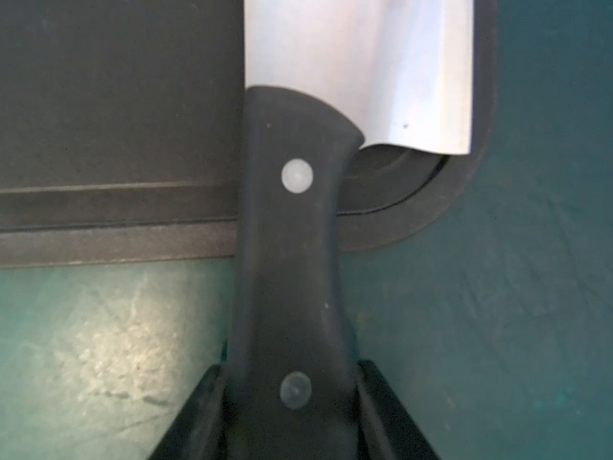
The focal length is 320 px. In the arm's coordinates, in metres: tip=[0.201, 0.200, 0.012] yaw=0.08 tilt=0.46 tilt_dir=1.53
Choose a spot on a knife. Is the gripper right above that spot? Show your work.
Knife: pixel (360, 3)
Where the gripper would land: (283, 392)
Error right in the picture ≈ 0.021 m
Error up in the picture ≈ 0.106 m
Picture right, in the arm's axes = (cos(yaw), sin(yaw)) = (cos(0.08), sin(0.08)) = (0.997, 0.080)
Picture up, in the arm's axes = (-sin(yaw), cos(yaw)) = (-0.080, 0.997)
Move = error right · picture right + error up · picture up = 0.021 · (0.997, 0.080) + 0.106 · (-0.080, 0.997) = (0.012, 0.107) m
Goal = tip + move = (0.201, 0.200) + (0.012, 0.107) = (0.213, 0.307) m
Length of the move = √(0.012² + 0.107²) = 0.108 m
Lined up (within 0.02 m)? 0.108 ≥ 0.02, so no
